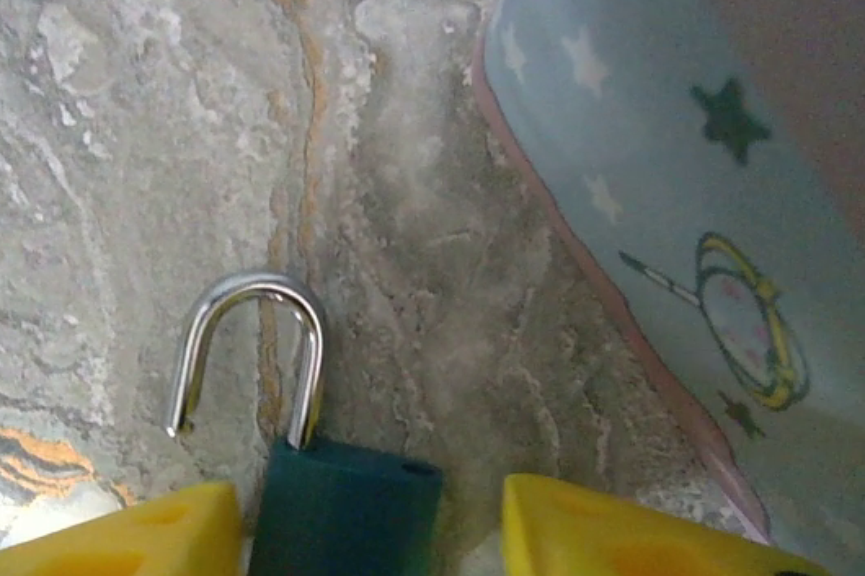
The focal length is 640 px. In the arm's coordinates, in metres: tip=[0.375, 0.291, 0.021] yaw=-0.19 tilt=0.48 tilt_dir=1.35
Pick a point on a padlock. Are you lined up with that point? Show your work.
Padlock: pixel (346, 521)
Spot straight below the gripper: (372, 510)
Offset right in the image ≈ -0.003 m
Offset up in the image ≈ 0.001 m
Image right, in the arm's axes = (cos(yaw), sin(yaw)) = (cos(-0.19), sin(-0.19)) = (0.982, -0.189)
Image up, in the arm's axes = (-sin(yaw), cos(yaw)) = (0.189, 0.982)
Move = offset right × image right + offset up × image up = -0.003 × (0.982, -0.189) + 0.001 × (0.189, 0.982) = (-0.003, 0.002) m
Goal = tip + move = (0.375, 0.291) + (-0.003, 0.002) = (0.372, 0.293) m
Length of the move = √((-0.003)² + 0.002²) = 0.004 m
Lined up (within 0.02 m)? 0.004 < 0.02, so yes
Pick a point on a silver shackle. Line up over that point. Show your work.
Silver shackle: pixel (234, 289)
Spot straight below the gripper: (372, 510)
Offset right in the image ≈ -0.020 m
Offset up in the image ≈ 0.033 m
Image right, in the arm's axes = (cos(yaw), sin(yaw)) = (cos(-0.19), sin(-0.19)) = (0.982, -0.189)
Image up, in the arm's axes = (-sin(yaw), cos(yaw)) = (0.189, 0.982)
Move = offset right × image right + offset up × image up = -0.020 × (0.982, -0.189) + 0.033 × (0.189, 0.982) = (-0.013, 0.036) m
Goal = tip + move = (0.375, 0.291) + (-0.013, 0.036) = (0.362, 0.327) m
Length of the move = √((-0.013)² + 0.036²) = 0.038 m
Already lined up (within 0.02 m)? 0.038 ≥ 0.02, so no
